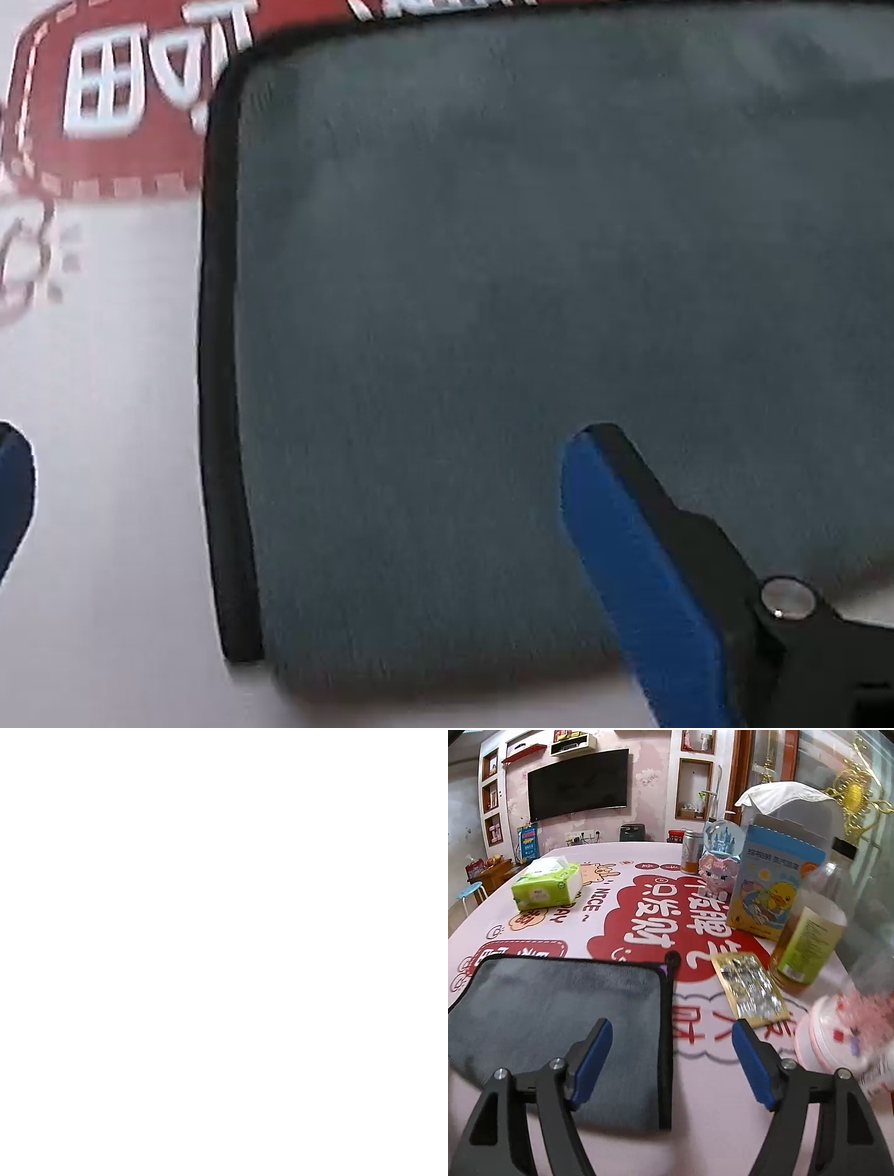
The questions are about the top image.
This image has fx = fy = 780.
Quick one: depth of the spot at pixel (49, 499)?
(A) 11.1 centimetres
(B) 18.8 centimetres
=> B
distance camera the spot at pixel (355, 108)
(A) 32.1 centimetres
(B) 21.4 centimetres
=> B
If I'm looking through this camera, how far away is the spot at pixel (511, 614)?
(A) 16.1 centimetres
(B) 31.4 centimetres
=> A
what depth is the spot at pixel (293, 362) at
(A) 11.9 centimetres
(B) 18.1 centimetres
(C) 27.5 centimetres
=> B
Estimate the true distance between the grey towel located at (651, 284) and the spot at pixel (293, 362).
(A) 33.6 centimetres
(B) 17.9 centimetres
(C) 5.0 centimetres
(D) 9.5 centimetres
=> D
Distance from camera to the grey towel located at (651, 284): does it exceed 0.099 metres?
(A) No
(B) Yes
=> B
